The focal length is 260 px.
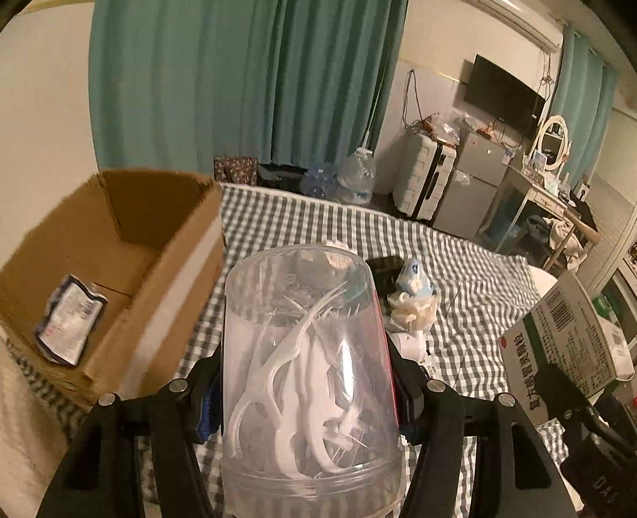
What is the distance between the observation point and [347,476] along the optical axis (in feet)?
0.18

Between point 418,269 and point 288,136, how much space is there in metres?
1.90

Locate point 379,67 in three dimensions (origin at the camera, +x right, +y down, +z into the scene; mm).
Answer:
(464, -1401, 1485)

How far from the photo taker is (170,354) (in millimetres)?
220

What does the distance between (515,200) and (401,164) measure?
956 millimetres

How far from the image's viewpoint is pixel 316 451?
0.197 feet

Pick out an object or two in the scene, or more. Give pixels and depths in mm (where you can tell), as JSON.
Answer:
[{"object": "small white bottle", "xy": [409, 346], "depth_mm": 280}, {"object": "open cardboard box", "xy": [165, 251]}, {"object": "checked cloth", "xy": [463, 276], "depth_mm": 455}]

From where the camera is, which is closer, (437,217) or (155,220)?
(155,220)

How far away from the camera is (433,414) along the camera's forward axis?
0.06 meters

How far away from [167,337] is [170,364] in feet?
0.14

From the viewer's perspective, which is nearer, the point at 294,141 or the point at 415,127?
the point at 415,127

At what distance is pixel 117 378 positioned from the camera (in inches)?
4.87

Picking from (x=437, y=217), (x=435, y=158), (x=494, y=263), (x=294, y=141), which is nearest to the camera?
(x=494, y=263)

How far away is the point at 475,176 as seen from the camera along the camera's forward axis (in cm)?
145.4

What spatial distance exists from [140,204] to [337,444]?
38.6 cm

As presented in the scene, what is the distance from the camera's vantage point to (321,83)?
162.0 cm

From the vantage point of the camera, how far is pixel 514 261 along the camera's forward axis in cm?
52.5

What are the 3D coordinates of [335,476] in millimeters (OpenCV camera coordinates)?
(6, 62, 55)
